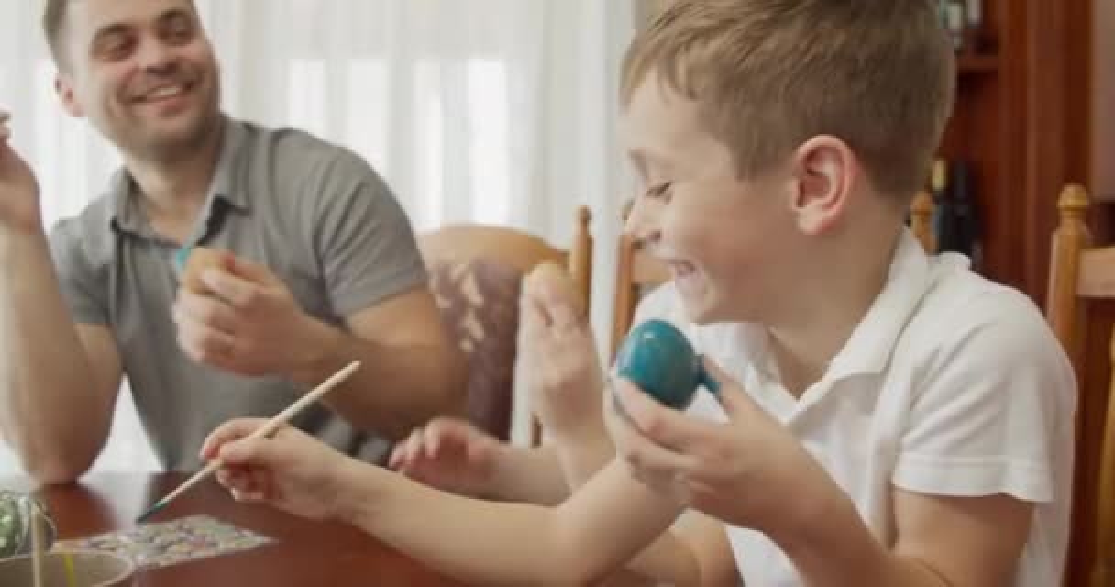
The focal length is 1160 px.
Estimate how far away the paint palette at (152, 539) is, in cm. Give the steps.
Edges: (56, 545), (273, 540)
Actual size: about 19.2 cm
Apparent size = sqrt((273 - 56)^2 + (545 - 540)^2) = 217 px
Depth = focal length * actual size / apparent size = 1160 * 19.2 / 217 = 102.6 cm
